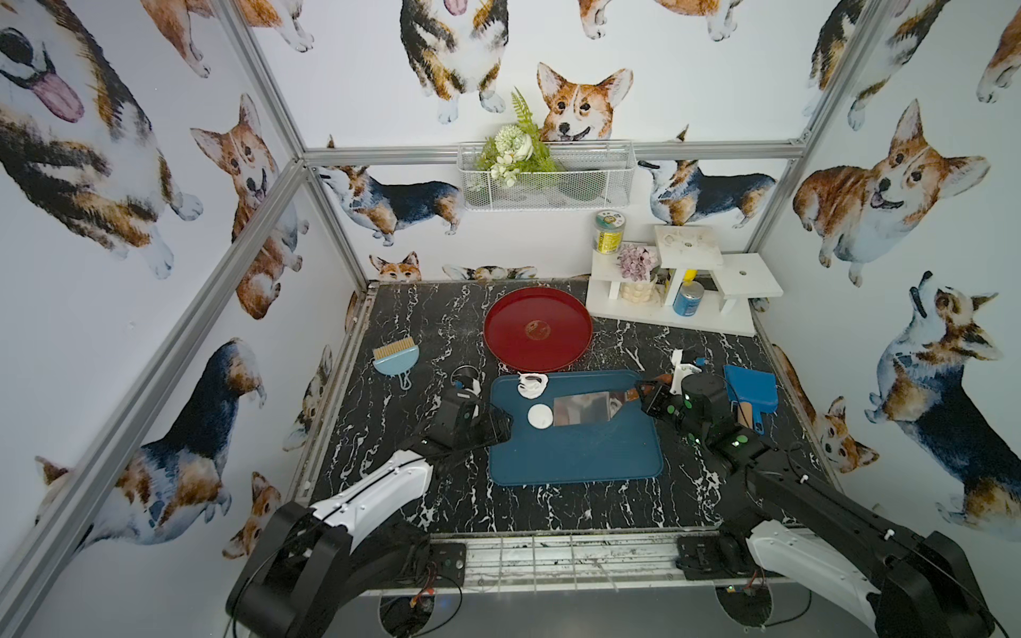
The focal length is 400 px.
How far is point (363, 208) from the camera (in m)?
1.068
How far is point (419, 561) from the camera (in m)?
0.654
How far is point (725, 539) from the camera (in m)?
0.676
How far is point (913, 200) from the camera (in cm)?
71.5
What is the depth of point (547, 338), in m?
1.095
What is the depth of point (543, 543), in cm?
78.7
